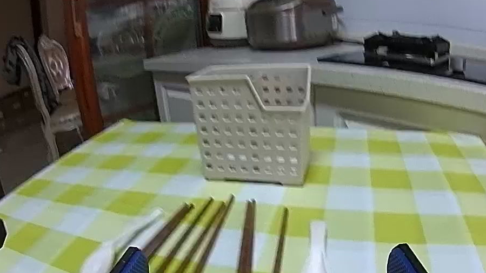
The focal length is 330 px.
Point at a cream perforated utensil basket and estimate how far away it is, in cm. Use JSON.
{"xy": [253, 125], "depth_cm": 41.6}
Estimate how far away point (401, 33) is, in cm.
112.2
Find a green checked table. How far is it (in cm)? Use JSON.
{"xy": [429, 196], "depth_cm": 40.0}
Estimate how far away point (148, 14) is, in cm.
135.3
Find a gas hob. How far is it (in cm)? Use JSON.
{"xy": [407, 47], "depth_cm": 80.0}
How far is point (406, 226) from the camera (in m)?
0.35
